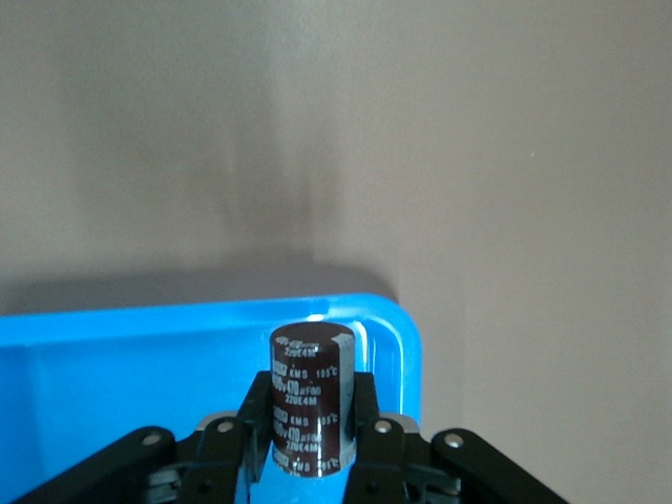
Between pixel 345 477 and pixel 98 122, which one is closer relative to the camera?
pixel 98 122

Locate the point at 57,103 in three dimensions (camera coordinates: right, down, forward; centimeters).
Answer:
(-14.0, -7.6, 20.0)

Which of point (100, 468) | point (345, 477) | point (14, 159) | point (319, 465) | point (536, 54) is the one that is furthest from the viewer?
point (345, 477)

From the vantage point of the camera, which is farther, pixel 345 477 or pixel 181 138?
pixel 345 477

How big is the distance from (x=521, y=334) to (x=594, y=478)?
0.469 feet

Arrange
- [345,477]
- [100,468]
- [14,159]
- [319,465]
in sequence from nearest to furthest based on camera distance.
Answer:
[100,468], [319,465], [14,159], [345,477]

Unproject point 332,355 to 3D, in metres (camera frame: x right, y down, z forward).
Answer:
(-0.002, 0.032, 0.130)

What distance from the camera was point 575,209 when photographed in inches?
10.40

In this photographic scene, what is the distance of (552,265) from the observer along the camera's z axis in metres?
0.268

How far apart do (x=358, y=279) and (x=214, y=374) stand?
0.101m

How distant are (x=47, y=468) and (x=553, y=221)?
1.105ft

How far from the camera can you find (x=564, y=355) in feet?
0.929

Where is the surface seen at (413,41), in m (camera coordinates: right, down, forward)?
(0.041, -0.120, 0.226)

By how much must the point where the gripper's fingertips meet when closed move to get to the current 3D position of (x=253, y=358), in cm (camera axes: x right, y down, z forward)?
(-4.0, -0.2, 7.6)

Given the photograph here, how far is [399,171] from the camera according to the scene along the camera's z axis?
0.781 ft

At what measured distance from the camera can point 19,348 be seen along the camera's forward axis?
0.706 feet

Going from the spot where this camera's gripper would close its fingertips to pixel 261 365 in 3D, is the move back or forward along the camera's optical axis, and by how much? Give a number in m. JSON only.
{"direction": "forward", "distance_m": 0.078}

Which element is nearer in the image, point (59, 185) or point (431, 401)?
point (59, 185)

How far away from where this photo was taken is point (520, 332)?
0.895ft

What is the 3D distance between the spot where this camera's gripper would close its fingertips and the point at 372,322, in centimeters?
7.3

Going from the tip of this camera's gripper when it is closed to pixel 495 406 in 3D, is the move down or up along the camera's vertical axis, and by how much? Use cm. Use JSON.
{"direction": "down", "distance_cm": 4.2}

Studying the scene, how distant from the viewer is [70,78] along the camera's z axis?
199 millimetres

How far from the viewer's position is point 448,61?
0.232m

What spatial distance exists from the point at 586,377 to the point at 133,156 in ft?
1.073

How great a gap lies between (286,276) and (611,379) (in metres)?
0.250

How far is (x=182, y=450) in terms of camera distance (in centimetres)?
11.4

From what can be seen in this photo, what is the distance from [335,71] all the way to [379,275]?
0.118 meters
